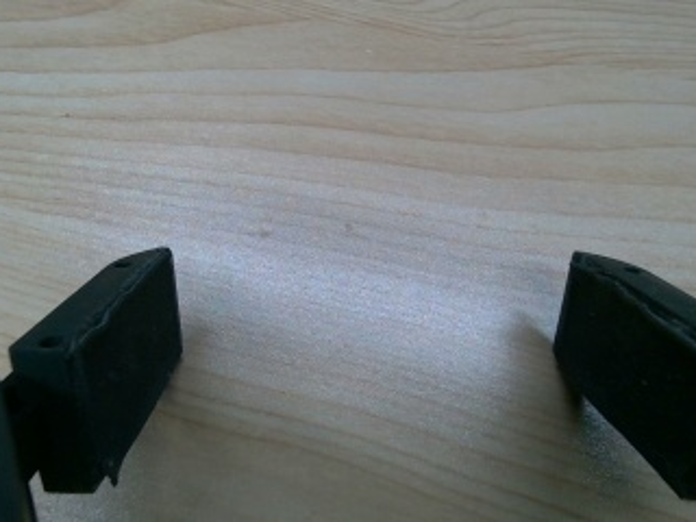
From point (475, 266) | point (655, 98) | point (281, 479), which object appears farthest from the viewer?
point (655, 98)

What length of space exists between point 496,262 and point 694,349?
0.168ft

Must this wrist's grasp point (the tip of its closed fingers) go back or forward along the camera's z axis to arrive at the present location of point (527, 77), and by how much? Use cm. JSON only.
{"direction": "forward", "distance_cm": 2.7}

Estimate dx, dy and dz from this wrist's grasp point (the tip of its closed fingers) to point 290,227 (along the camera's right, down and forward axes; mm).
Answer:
(-18, -15, 1)

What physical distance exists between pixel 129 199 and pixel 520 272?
9.6 centimetres

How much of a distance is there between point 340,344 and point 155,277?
0.041 metres

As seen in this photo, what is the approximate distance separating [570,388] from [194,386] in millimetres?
77

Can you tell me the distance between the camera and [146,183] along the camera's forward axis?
4.64 inches

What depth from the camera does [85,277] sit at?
0.105m

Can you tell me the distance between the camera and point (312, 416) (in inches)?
3.69

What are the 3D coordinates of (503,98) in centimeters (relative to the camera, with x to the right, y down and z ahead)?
(4.4, -4.6, 13.6)

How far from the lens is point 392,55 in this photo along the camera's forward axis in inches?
5.60

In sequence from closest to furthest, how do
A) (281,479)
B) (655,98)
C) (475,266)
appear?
(281,479), (475,266), (655,98)

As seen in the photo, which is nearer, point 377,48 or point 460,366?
point 460,366

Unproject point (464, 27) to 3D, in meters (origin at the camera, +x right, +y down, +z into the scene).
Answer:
(0.036, -0.073, 0.149)

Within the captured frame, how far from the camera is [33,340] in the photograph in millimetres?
59

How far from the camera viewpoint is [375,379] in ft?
0.321

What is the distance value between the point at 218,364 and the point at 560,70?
0.127 meters

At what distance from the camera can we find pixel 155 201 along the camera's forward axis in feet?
0.379

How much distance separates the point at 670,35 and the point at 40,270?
192mm

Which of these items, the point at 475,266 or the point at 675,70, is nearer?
the point at 475,266

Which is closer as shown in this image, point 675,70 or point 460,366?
point 460,366

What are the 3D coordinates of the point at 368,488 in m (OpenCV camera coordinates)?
(0.004, 0.043, 0.088)

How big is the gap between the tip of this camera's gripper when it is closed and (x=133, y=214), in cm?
5.9

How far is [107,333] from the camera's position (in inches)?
2.54

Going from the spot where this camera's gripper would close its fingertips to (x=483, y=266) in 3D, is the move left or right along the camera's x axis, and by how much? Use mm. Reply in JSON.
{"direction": "right", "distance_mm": 27}

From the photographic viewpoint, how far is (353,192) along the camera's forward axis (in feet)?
0.390
